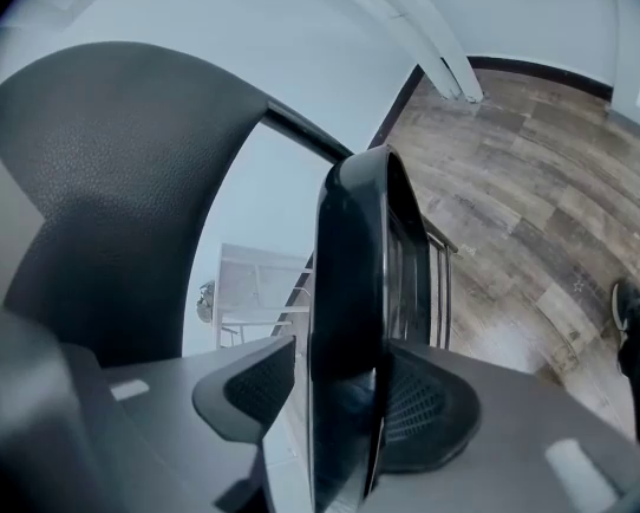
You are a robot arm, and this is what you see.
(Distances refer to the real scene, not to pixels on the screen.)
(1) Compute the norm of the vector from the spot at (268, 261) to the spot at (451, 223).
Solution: 47.1 inches
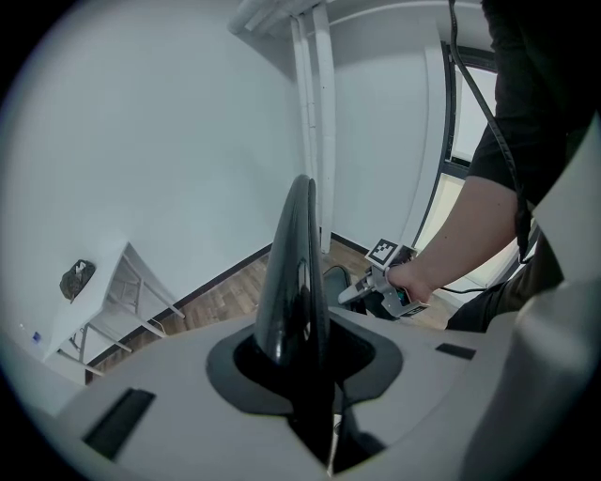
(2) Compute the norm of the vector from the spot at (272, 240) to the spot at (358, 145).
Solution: 46.3 inches
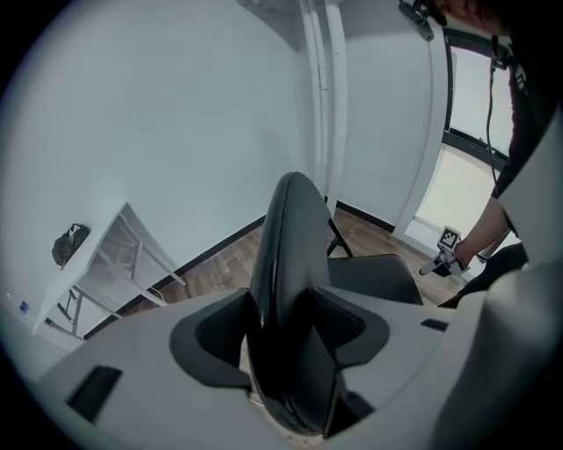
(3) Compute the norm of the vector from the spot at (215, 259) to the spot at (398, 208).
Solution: 64.6 inches
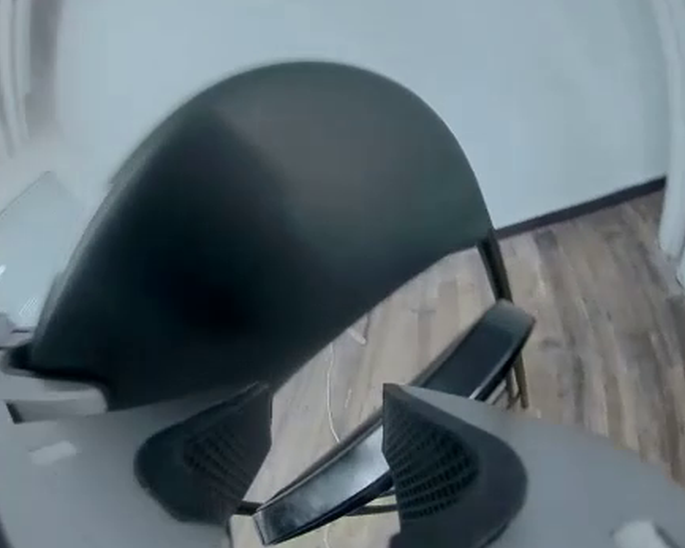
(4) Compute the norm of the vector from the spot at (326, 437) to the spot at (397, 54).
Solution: 62.3 inches
